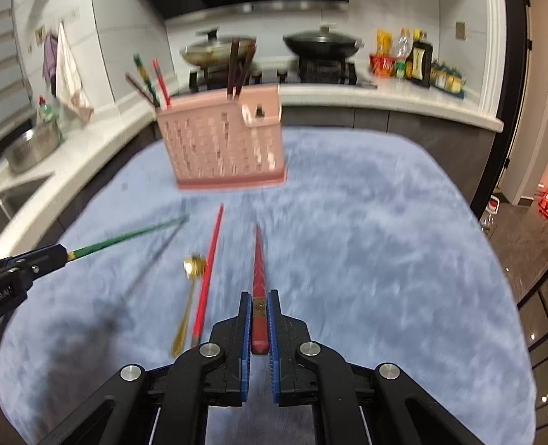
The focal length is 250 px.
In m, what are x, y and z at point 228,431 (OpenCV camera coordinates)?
(-0.033, 0.163, 0.148)

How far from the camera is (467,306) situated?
204mm

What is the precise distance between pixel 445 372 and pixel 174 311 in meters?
0.274

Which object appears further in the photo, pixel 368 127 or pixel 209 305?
pixel 368 127

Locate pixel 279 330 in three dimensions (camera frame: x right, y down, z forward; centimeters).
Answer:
(0.3, 4.0, 9.0)

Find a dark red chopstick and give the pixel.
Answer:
(259,265)

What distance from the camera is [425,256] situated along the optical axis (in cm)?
26.0

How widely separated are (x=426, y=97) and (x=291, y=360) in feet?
3.279

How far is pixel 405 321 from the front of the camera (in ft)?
0.684

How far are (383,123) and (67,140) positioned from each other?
1.131m

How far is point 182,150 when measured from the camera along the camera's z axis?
0.366 m

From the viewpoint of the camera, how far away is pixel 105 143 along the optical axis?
0.543 m

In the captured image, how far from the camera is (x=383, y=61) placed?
3.020ft

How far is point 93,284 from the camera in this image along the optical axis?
10.48 inches

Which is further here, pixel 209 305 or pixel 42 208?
pixel 42 208

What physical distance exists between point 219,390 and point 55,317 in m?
0.317

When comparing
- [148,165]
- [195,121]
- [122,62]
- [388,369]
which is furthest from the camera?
[122,62]

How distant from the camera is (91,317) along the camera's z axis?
228mm
